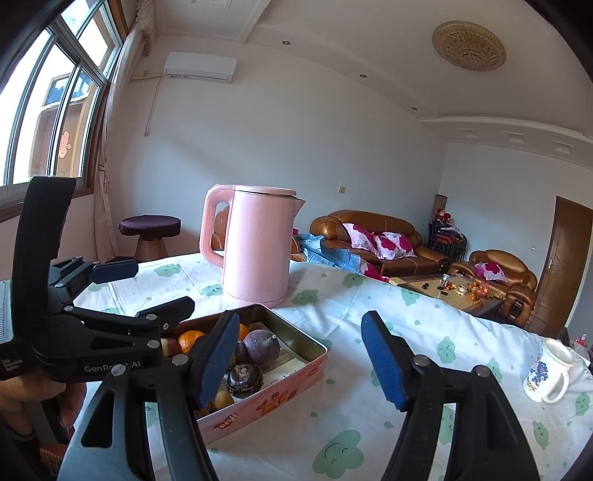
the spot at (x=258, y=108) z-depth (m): 2.18
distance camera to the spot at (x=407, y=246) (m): 2.92
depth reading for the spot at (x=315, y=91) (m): 2.38
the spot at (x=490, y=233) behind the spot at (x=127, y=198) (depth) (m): 1.14
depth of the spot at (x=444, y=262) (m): 3.01
